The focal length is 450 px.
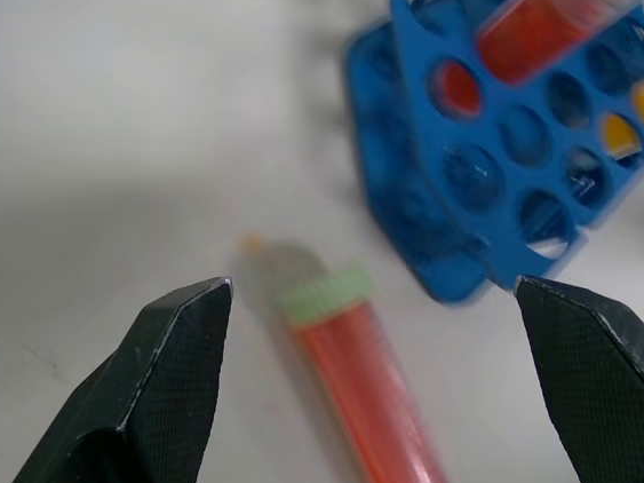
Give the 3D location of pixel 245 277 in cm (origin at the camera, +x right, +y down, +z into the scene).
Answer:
(-2.9, 1.4, 17.6)

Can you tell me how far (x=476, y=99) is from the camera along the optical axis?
18.8 centimetres

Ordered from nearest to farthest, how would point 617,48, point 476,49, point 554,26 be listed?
point 554,26
point 476,49
point 617,48

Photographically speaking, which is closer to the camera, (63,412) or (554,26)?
(63,412)

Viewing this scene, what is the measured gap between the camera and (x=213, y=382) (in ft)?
0.29

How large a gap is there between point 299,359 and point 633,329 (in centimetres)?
12.7

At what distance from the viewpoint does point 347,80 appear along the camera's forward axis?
217 millimetres

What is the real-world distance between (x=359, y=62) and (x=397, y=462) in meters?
0.17

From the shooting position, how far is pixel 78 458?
55mm

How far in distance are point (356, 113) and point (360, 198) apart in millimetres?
40

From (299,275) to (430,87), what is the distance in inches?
3.61

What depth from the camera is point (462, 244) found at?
17.7 centimetres

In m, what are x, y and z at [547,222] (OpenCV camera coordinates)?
(0.097, -0.008, 0.192)

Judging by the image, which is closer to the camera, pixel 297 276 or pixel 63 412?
pixel 63 412

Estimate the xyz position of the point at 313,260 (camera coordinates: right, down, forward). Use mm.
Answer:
(-3, 8, 190)

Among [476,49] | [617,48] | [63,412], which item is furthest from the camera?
[617,48]

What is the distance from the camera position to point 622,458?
64 millimetres

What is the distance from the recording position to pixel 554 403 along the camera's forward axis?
0.08 m

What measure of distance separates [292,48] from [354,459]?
18.1 centimetres

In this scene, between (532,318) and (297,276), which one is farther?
(297,276)

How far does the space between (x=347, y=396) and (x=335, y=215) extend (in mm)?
77

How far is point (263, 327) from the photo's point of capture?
0.17 meters

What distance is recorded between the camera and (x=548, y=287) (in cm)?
8.6
